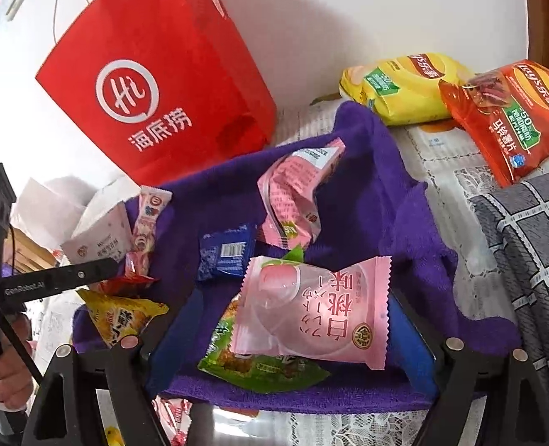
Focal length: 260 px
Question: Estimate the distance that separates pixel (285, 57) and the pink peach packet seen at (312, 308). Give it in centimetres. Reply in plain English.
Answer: Somewhere around 33.0 centimetres.

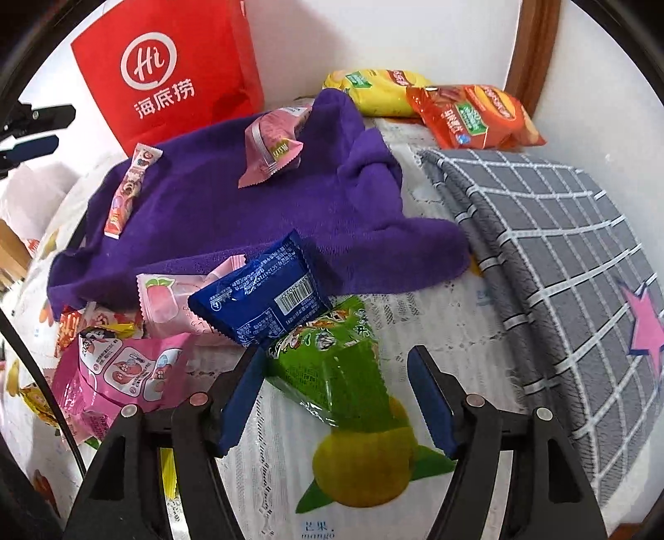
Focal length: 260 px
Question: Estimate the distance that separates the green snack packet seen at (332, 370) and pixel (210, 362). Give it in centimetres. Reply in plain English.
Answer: Somewhere around 8.5 centimetres.

